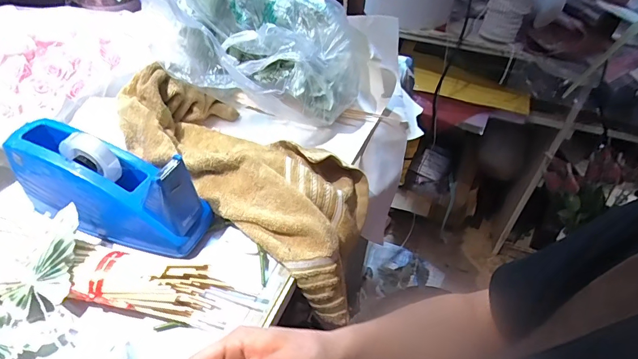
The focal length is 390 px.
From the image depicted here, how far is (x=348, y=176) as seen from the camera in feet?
1.709

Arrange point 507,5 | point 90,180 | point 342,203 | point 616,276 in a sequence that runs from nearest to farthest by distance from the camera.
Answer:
point 616,276 → point 90,180 → point 342,203 → point 507,5

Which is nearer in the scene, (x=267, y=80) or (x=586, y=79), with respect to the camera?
(x=267, y=80)

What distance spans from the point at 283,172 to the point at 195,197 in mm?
109

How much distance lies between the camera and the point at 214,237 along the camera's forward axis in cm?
46.6

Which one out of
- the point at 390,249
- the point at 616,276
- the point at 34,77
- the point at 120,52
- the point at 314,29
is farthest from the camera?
the point at 390,249

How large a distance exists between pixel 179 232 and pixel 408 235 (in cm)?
113.3

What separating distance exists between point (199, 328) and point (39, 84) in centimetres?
64.0

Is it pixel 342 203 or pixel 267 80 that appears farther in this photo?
pixel 267 80

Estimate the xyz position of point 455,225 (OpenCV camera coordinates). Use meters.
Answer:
(0.509, 0.170, 1.458)

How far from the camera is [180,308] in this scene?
378mm

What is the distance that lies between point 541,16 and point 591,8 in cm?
16.0

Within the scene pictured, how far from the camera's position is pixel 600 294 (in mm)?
247

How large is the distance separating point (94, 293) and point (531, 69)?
3.284ft

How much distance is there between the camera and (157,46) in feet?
2.730

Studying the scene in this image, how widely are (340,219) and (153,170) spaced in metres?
0.224

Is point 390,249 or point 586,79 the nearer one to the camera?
point 586,79

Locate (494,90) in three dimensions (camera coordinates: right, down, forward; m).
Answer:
(0.472, -0.238, 1.051)

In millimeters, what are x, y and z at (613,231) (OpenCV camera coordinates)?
(193, 34, 257)

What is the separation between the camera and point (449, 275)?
133.9 cm

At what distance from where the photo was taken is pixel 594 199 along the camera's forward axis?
1095 millimetres

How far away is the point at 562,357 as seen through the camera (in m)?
0.251

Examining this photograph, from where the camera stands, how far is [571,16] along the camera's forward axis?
100.8 centimetres
